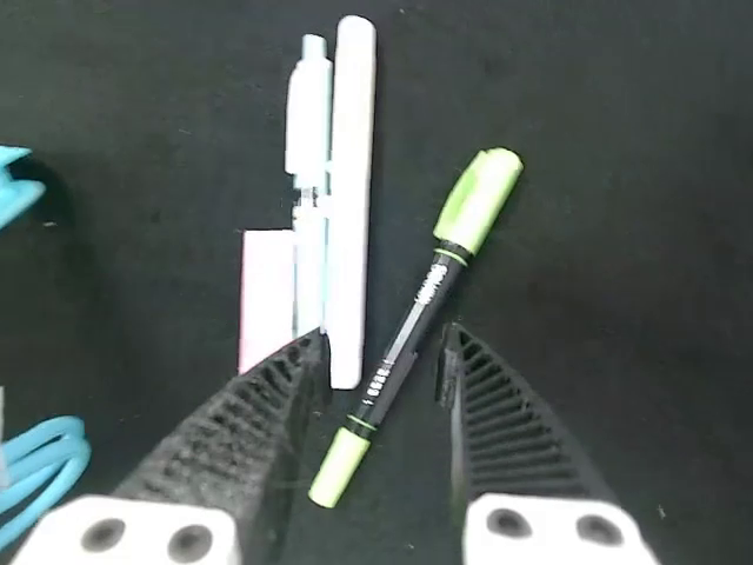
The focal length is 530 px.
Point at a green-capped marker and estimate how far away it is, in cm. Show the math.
Pixel: (482, 188)
Endpoints: (312, 499), (504, 149)
Size in the image = √((504 − 312)² + (499 − 149)²) = 399 px
Actual size ≈ 14.0 cm
Distance = focal length × actual size / size in the image = 530 × 14.0 / 399 = 18.6 cm
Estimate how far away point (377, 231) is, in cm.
20.1
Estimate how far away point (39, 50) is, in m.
0.23
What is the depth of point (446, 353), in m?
0.12
